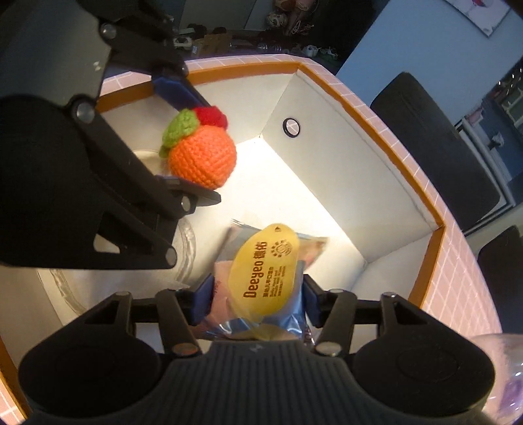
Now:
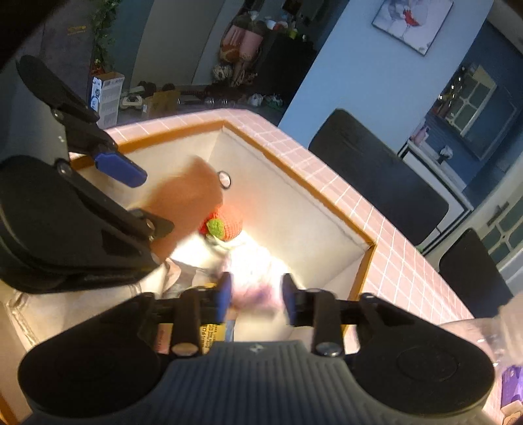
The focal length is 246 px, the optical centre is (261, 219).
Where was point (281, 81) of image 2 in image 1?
[338, 36]
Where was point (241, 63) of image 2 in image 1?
[297, 13]
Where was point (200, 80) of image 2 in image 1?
[253, 25]
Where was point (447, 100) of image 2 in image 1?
[505, 87]
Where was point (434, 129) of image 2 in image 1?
[489, 114]
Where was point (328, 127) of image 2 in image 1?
[390, 88]
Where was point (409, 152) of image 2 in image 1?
[462, 130]
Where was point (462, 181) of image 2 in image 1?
[508, 173]
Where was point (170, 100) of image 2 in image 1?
[221, 43]
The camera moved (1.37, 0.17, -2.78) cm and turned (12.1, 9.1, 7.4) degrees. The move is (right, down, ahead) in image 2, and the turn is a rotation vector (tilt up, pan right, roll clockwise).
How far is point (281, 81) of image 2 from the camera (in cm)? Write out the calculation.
Match in image 1: (338, 36)
Lens distortion: too large to triangulate
Depth ≈ 280.0 cm
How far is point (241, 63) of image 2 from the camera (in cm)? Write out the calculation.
Match in image 1: (297, 13)
Lens distortion: too large to triangulate
Depth ≈ 222.9 cm
